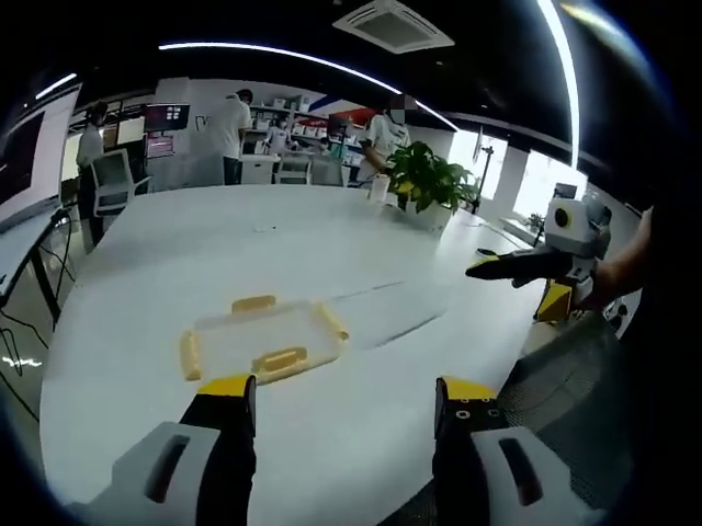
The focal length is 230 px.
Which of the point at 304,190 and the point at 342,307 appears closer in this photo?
the point at 342,307

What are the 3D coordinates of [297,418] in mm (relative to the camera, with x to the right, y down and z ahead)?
(-48, 141, 188)

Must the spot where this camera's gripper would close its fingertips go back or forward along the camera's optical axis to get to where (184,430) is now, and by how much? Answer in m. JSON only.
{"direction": "back", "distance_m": 0.074}

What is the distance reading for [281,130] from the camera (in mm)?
4301

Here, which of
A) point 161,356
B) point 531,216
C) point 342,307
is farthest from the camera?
point 531,216

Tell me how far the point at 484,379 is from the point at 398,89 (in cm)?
583.1

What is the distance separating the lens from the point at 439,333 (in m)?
0.341

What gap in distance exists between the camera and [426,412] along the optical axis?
0.704 ft

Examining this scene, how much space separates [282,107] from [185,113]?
3027 mm

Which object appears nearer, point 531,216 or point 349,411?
point 349,411

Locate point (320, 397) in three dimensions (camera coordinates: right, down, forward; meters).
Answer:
(-0.028, 0.131, 0.215)

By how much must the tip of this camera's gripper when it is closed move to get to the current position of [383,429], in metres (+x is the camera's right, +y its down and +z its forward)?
(0.038, 0.108, 0.068)

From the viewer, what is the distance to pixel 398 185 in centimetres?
78.4

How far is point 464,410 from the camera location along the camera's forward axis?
0.236 ft

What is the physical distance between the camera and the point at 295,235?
0.563 metres

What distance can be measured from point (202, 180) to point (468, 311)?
1441 mm

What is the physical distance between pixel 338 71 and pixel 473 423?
19.658 feet

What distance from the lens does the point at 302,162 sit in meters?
2.845

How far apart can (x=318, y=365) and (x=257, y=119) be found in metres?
5.820

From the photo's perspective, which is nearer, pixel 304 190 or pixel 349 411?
pixel 349 411

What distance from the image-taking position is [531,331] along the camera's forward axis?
1.275ft

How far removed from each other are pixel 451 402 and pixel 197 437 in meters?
0.098

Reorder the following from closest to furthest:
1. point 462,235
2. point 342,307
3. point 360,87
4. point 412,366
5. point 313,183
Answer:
point 412,366 < point 342,307 < point 462,235 < point 313,183 < point 360,87

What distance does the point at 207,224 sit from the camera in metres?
0.528

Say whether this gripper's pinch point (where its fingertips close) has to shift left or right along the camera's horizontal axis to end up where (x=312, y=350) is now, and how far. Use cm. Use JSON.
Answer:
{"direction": "left", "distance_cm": 4.1}

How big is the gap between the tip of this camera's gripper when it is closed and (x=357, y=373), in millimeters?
145

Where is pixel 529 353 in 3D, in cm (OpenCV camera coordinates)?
(33.0, 15.0, 30.8)
